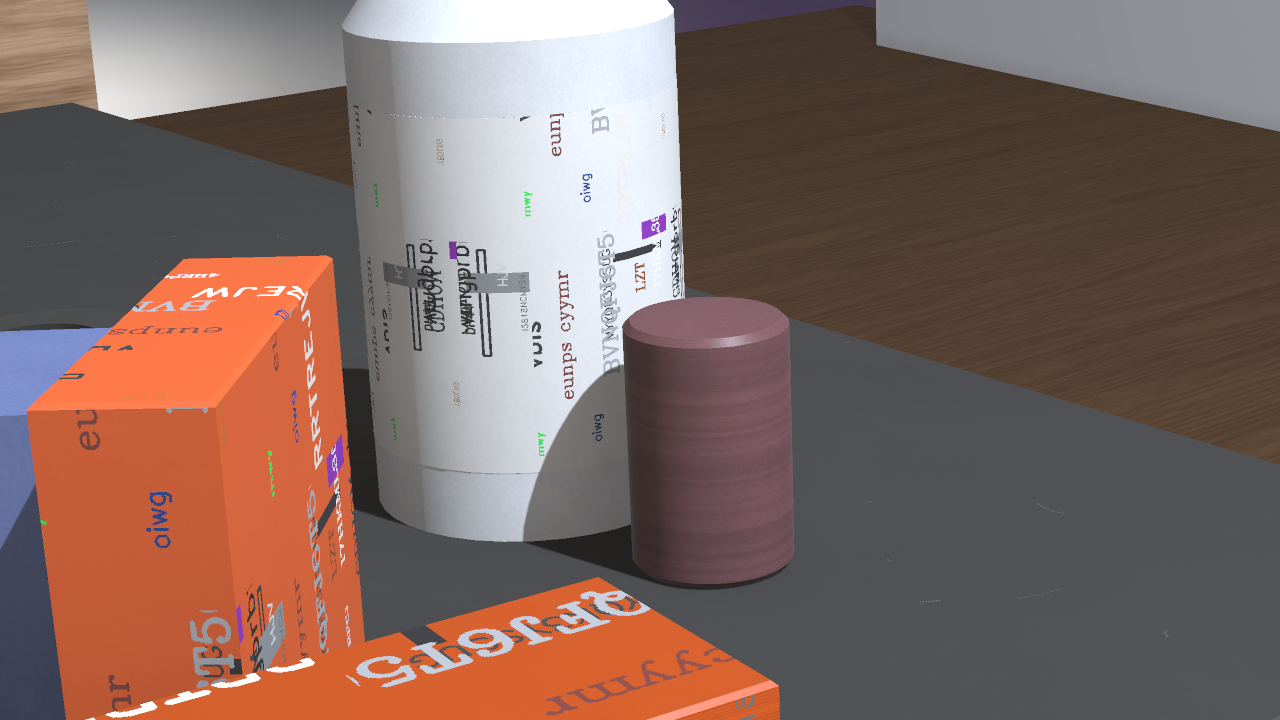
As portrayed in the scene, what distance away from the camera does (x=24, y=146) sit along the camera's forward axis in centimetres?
88.6

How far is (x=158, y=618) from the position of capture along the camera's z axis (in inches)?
12.40

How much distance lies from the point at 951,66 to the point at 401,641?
5316 mm

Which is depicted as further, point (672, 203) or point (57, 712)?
point (672, 203)

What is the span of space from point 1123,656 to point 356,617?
137 mm

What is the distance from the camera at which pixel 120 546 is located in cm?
31.2

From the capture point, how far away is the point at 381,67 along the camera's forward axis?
0.436 metres

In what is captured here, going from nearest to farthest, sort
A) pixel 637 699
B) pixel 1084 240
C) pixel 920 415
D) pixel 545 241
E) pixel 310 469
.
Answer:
pixel 637 699 → pixel 310 469 → pixel 545 241 → pixel 920 415 → pixel 1084 240

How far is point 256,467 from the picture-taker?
0.327 m

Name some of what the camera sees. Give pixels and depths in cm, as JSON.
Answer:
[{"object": "cylinder", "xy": [709, 440], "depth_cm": 41.7}]

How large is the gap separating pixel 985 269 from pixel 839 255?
10.38 inches

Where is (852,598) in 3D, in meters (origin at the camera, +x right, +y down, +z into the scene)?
(0.040, 0.045, 0.420)

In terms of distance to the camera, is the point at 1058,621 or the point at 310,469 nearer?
the point at 310,469

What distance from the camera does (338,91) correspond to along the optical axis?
18.130 feet

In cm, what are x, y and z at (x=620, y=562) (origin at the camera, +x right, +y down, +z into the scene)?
(-0.4, 4.1, 44.2)

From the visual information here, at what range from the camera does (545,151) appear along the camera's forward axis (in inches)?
17.00

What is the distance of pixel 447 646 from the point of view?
31.2 centimetres

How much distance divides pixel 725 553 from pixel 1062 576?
65mm
